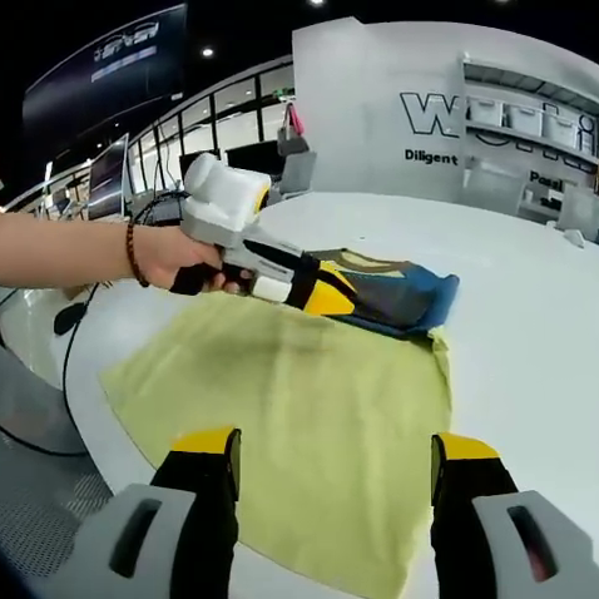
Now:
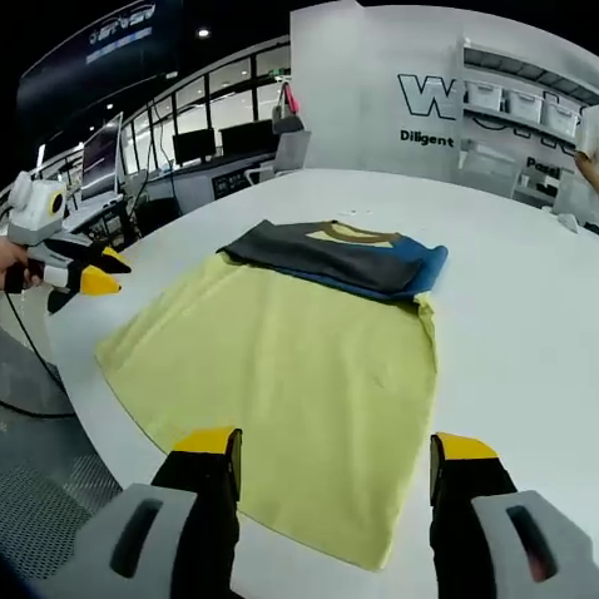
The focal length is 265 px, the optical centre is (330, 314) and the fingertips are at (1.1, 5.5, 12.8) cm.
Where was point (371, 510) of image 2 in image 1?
[387, 549]
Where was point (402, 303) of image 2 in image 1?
[416, 339]
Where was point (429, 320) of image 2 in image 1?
[443, 356]
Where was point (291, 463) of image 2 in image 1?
[309, 504]
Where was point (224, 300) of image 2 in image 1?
[235, 333]
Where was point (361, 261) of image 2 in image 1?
[373, 293]
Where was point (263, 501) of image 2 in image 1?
[283, 543]
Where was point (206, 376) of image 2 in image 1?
[218, 414]
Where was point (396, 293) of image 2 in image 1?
[410, 328]
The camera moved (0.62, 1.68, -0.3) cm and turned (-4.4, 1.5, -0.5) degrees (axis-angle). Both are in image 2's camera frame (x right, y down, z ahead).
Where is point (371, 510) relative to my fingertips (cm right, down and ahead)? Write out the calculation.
Match in image 1: (387, 549)
Lens distortion: too large to triangulate
Estimated depth ≈ 12.8 cm
Right of the camera ≈ 2.5 cm
Down from the camera ≈ 12.0 cm
From the fingertips = (right, down, depth) - fingertips = (2.5, 12.0, 12.8) - (1.1, 5.5, 12.8) = (1.4, 6.5, 0.0) cm
Would the fingertips close on that exact spot? no
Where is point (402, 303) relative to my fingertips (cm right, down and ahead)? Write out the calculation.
Match in image 1: (416, 339)
Lens distortion: small
Without the rotation = (416, 339) rotated by (4.4, -1.5, 0.5) degrees = (408, 319)
Shift in y = 319 - 303 = 16 px
Pixels from centre = 319 - 314 = 5 px
Depth = (focal length · move down - pixels from centre · move ahead) / shift = (265 · 1.68 - 5 · (-0.3)) / 16 = (445.2 - (-1.5)) / 16 = 446.7 / 16 = 27.9 cm
Right of the camera ≈ 7.9 cm
Down from the camera ≈ -1.1 cm
From the fingertips = (right, down, depth) - fingertips = (7.9, -1.1, 27.9) - (1.1, 5.5, 12.8) = (6.8, -6.6, 15.1) cm
Would the fingertips close on that exact spot? no
